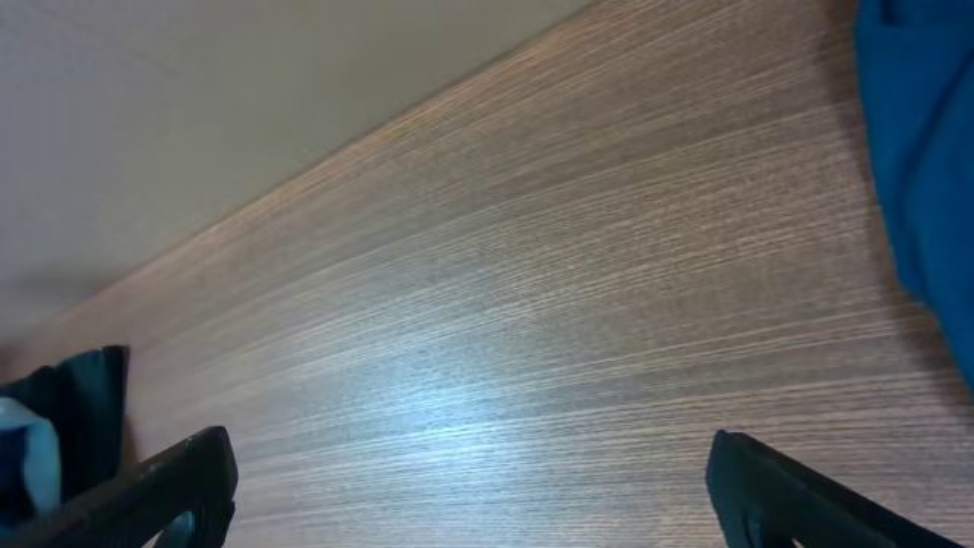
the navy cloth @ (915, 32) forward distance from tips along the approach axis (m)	0.148
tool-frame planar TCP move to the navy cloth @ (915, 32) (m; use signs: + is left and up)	(-0.173, 0.077)
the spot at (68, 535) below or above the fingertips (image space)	below
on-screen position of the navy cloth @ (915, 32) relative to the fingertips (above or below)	above
